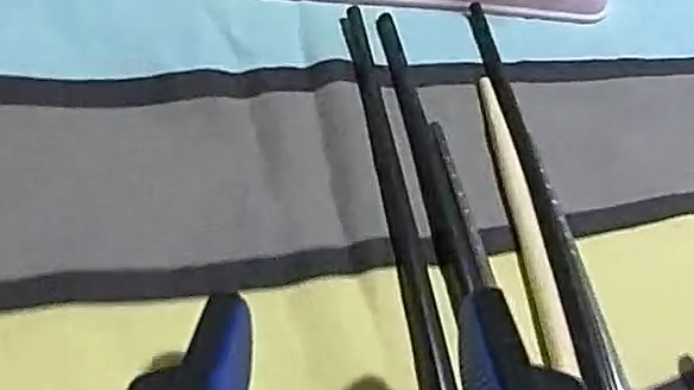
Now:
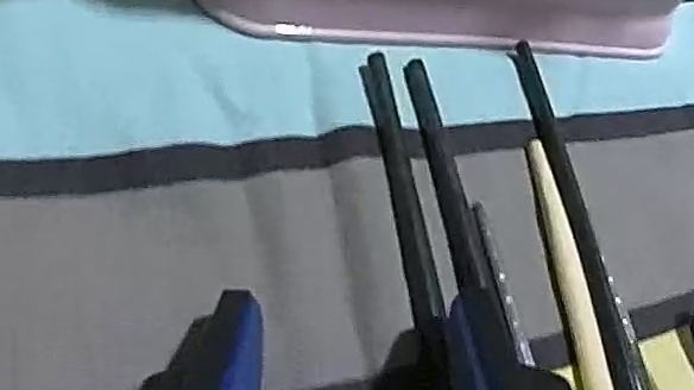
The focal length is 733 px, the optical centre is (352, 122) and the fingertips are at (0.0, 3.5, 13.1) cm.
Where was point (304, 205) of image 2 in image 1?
[296, 116]
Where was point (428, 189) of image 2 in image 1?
[395, 110]
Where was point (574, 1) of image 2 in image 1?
out of view
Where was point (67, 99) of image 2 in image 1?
[108, 36]
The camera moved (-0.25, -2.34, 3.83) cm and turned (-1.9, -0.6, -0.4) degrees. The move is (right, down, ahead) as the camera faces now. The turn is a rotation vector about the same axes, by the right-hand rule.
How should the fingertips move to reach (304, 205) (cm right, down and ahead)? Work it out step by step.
Match in image 1: (296, 116)
Lens distortion: small
Without the rotation = (296, 116) rotated by (1.9, 0.6, 0.4) degrees = (304, 91)
Parallax in y = 91 - 205 = -114 px
Pixels from centre = 91 - 122 = -31 px
Depth = (focal length · move down - pixels from centre · move ahead) / parallax = (733 · (-2.34) - (-31) · 3.83) / (-114) = (-1715.22 - (-118.73)) / (-114) = -1596.49 / (-114) = 14.0 cm
Right of the camera = (x - centre x) · depth / focal length = (304 - 352) · 14.0 / 733 = -0.9 cm
Down from the camera = (y - centre y) · depth / focal length = (205 - 122) · 14.0 / 733 = 1.6 cm
From the fingertips = (right, down, depth) - fingertips = (-0.9, 1.6, 14.0) - (0.0, 3.5, 13.1) = (-0.9, -1.9, 0.9) cm
Between the fingers? maybe
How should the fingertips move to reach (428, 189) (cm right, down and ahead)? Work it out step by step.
Match in image 1: (395, 110)
Lens distortion: small
Without the rotation = (395, 110) rotated by (1.9, 0.6, 0.4) degrees = (403, 86)
Parallax in y = 86 - 189 = -103 px
Pixels from centre = 86 - 122 = -36 px
Depth = (focal length · move down - pixels from centre · move ahead) / parallax = (733 · (-2.34) - (-36) · 3.83) / (-103) = (-1715.22 - (-137.88)) / (-103) = -1577.34 / (-103) = 15.3 cm
Right of the camera = (x - centre x) · depth / focal length = (428 - 352) · 15.3 / 733 = 1.6 cm
Down from the camera = (y - centre y) · depth / focal length = (189 - 122) · 15.3 / 733 = 1.4 cm
From the fingertips = (right, down, depth) - fingertips = (1.6, 1.4, 15.3) - (0.0, 3.5, 13.1) = (1.6, -2.1, 2.2) cm
Between the fingers? no
